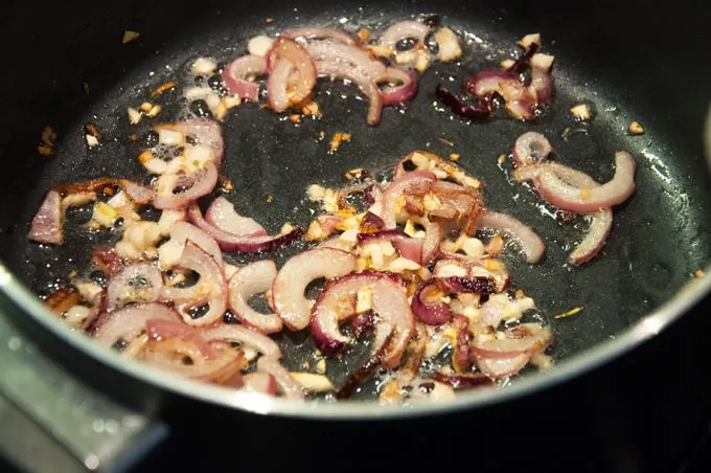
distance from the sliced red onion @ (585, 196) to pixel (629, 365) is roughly 126 mm
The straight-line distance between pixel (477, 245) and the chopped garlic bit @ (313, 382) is 78 mm.
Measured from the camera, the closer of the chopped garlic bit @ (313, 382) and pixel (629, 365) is pixel (629, 365).
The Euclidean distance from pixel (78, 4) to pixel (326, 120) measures 101 mm.
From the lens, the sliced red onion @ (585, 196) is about 427 mm away.
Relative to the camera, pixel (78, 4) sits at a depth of 446 mm.
